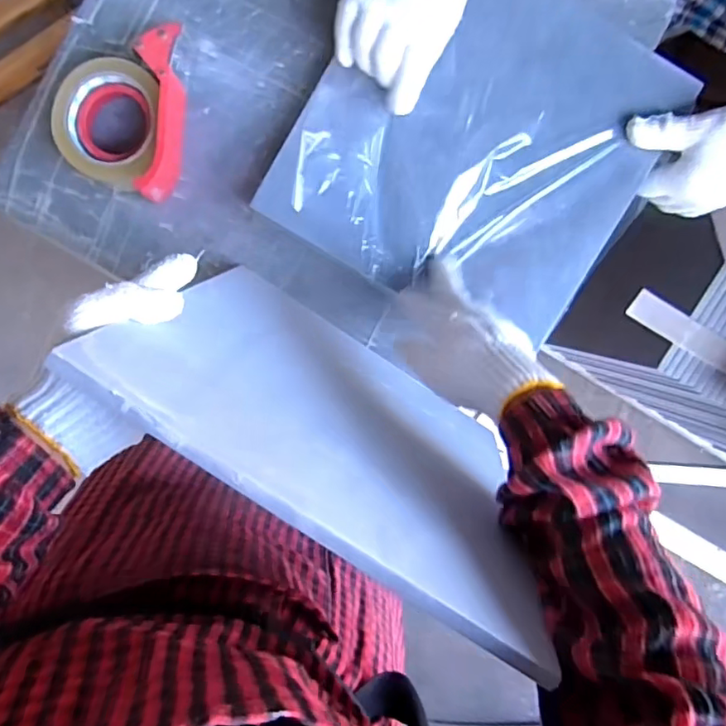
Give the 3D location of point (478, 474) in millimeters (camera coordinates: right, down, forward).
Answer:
(87, 87, 441)

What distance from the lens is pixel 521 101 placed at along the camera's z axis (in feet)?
1.738

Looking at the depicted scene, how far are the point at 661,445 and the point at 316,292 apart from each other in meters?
1.022

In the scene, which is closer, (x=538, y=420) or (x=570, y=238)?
(x=538, y=420)

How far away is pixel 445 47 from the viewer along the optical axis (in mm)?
522

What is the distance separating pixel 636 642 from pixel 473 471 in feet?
0.569

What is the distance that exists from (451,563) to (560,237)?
34.6 centimetres

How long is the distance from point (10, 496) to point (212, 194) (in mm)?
359

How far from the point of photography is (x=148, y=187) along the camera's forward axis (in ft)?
1.613

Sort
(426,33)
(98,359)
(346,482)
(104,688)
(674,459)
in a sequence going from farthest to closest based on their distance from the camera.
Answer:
(674,459) > (426,33) > (346,482) > (98,359) > (104,688)

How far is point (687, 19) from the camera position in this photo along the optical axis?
0.700 meters

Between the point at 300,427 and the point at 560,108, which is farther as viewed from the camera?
the point at 560,108

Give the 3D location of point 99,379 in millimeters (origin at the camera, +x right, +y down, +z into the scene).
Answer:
(-130, 8, 267)

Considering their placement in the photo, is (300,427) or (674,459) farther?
(674,459)

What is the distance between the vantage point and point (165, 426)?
0.897 feet

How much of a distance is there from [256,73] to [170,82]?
0.296 ft

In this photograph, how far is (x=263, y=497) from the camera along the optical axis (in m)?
0.277

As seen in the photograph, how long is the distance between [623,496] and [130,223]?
48.5cm

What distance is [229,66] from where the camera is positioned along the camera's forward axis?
0.539m

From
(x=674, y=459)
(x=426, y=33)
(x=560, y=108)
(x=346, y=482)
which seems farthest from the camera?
(x=674, y=459)

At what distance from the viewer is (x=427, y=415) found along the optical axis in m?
0.497

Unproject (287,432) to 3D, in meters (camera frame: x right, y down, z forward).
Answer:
(-0.046, 0.041, 0.331)

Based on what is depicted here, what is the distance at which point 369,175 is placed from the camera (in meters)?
0.524
